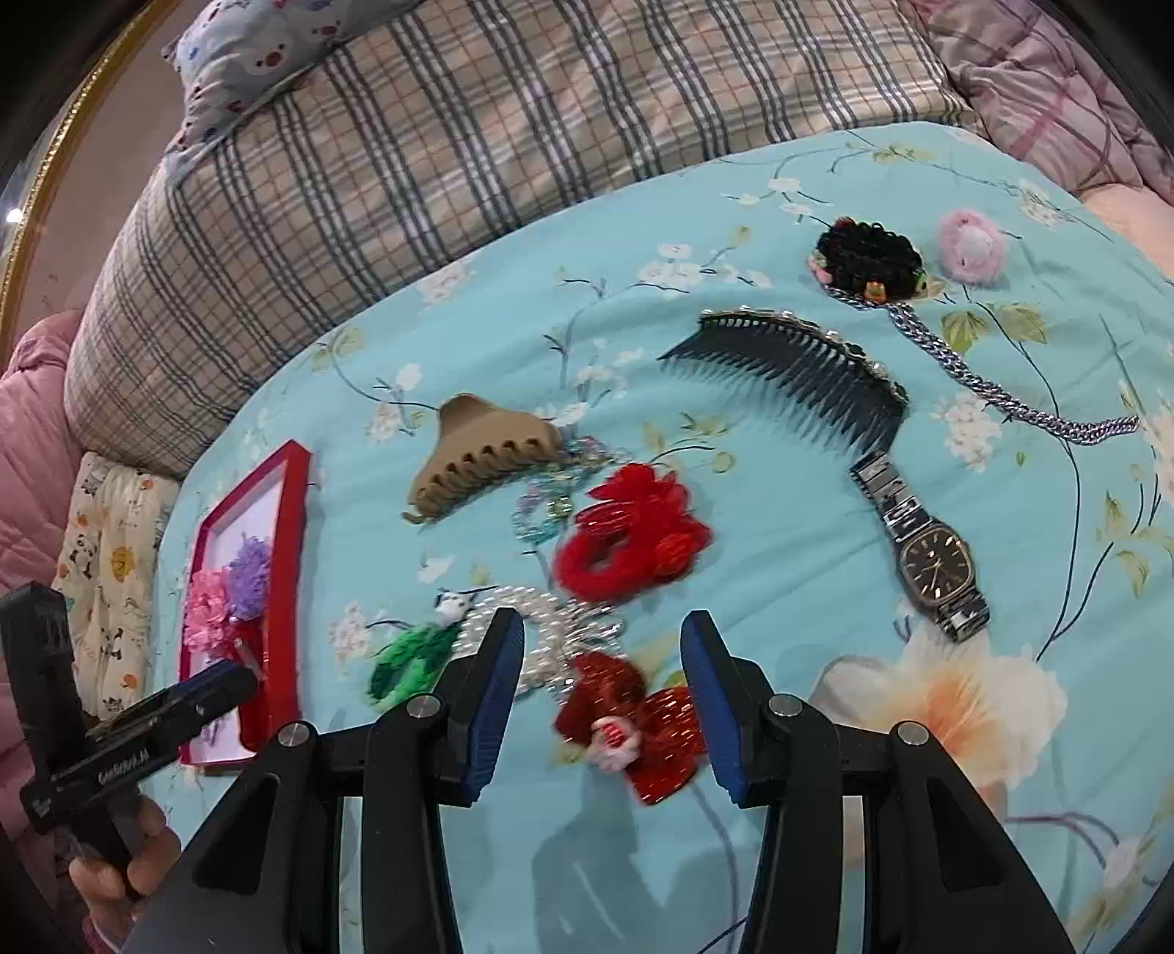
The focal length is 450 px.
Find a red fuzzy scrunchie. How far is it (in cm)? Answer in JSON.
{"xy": [624, 544], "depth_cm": 18.4}
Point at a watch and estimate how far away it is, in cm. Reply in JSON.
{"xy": [932, 566], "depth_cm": 12.8}
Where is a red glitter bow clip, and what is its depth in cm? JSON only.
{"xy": [639, 723], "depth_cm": 14.1}
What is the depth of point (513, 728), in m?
0.18
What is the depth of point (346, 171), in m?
0.30
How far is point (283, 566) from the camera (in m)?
0.29
